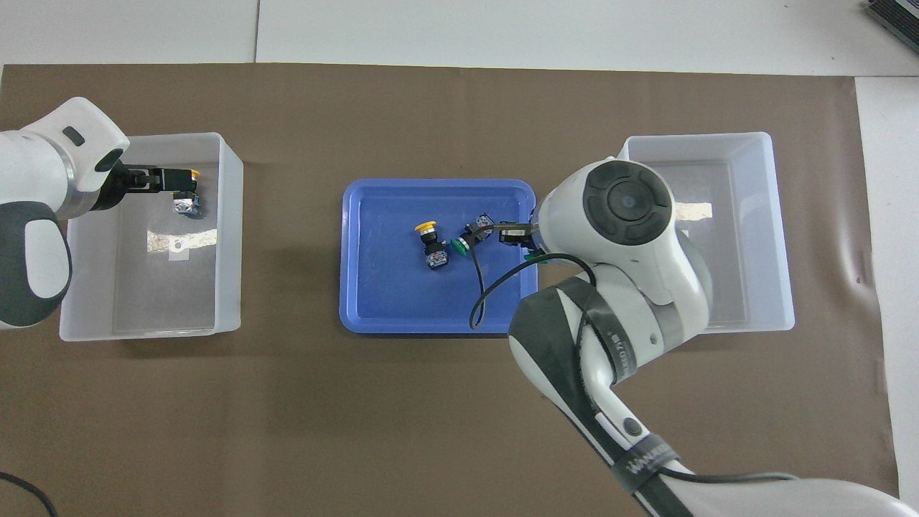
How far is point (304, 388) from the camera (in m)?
0.848
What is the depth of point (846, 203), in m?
0.895
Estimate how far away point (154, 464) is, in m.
0.818
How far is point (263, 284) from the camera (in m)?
0.864
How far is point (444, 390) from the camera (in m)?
0.850
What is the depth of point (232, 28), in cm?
93.9
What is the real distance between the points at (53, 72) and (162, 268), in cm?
45.1
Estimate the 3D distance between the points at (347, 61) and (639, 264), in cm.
74.4
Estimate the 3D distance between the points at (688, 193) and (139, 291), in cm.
99.2
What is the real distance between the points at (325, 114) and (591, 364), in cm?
71.9
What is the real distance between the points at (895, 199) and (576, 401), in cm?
89.1
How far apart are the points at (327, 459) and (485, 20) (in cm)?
85.0
